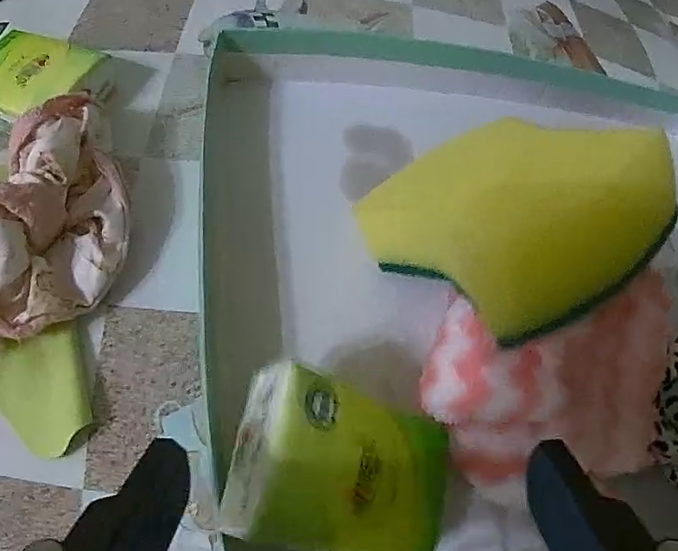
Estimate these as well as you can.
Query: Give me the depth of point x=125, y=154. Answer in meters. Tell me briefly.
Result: The estimated depth of point x=125, y=154 from the camera is 0.210 metres.
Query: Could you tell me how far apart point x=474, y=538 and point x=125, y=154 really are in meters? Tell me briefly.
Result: The estimated distance from point x=125, y=154 to point x=474, y=538 is 0.206 metres.
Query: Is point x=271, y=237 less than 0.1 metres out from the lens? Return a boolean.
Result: False
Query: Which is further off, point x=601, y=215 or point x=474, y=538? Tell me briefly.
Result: Between point x=601, y=215 and point x=474, y=538, the one lying at greater depth is point x=474, y=538.
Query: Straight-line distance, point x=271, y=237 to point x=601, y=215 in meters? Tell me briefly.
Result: Point x=271, y=237 and point x=601, y=215 sit about 0.122 metres from each other.
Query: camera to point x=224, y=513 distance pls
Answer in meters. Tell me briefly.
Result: Seen from the camera, point x=224, y=513 lies at a depth of 0.125 metres.
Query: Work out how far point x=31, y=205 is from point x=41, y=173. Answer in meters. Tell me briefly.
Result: Point x=31, y=205 and point x=41, y=173 sit about 0.016 metres from each other.
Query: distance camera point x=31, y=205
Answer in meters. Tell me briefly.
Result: The z-distance from the camera to point x=31, y=205 is 0.150 metres.
